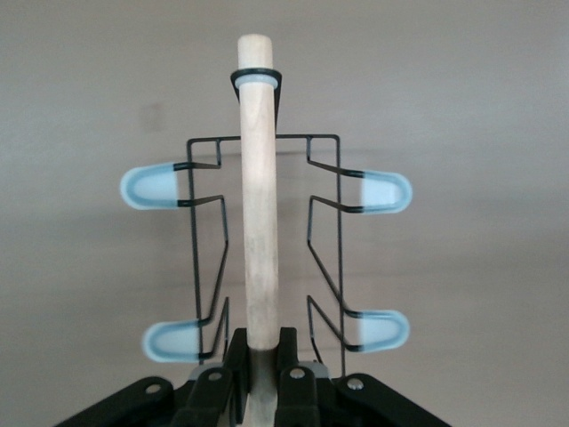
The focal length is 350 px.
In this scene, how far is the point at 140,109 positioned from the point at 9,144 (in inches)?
5.87

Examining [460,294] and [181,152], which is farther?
[460,294]

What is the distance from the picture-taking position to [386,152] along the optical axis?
39.2cm

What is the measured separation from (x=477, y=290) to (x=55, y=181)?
20.02 inches

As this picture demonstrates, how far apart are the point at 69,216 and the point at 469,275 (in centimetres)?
47.3

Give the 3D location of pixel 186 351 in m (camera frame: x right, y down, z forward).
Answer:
(-0.048, 0.063, 0.161)

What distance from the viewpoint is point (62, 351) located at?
0.405 metres

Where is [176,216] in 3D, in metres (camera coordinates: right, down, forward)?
(-0.126, -0.001, 0.392)

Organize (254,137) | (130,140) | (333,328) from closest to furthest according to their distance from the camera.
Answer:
(254,137), (130,140), (333,328)

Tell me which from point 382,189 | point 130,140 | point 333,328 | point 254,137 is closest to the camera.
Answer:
point 254,137

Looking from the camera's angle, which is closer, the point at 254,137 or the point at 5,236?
the point at 254,137

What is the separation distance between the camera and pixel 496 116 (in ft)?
1.286

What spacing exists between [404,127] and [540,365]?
0.346 meters

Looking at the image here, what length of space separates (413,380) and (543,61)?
40.3cm

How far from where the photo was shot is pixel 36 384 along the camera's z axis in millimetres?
408

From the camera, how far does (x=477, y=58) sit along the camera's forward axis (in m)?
0.383

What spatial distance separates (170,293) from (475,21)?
18.15 inches

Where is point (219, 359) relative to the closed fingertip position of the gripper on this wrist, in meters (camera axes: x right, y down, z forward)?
(-0.071, 0.107, 0.244)

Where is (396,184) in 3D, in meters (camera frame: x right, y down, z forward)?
(0.052, -0.016, 0.164)

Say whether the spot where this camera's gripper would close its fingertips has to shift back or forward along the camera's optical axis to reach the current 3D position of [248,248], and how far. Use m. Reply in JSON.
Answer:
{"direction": "back", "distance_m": 0.028}

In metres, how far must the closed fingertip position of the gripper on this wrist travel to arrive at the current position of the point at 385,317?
0.060

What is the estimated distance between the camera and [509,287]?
41.8 centimetres

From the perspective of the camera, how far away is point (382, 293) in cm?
41.3

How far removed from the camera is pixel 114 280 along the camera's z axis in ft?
1.303

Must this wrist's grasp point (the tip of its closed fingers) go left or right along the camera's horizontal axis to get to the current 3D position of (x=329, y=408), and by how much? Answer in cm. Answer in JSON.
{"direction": "right", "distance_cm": 2.3}

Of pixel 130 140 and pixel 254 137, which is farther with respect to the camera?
pixel 130 140

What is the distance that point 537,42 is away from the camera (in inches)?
15.10
